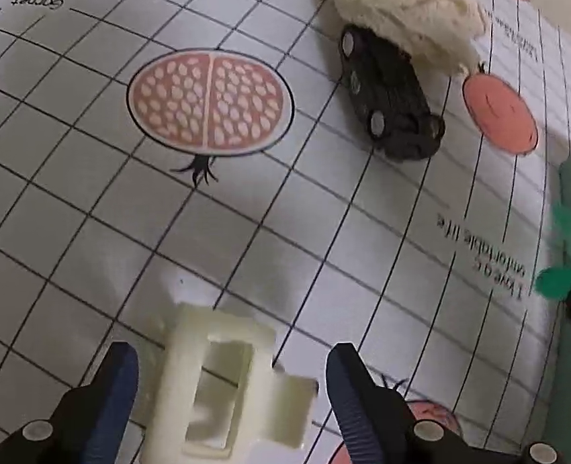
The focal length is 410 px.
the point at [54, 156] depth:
14.3 centimeters.
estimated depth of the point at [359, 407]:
8.9 centimeters.
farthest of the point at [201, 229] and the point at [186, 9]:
The point at [186, 9].
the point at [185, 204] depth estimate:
15.4 centimeters.
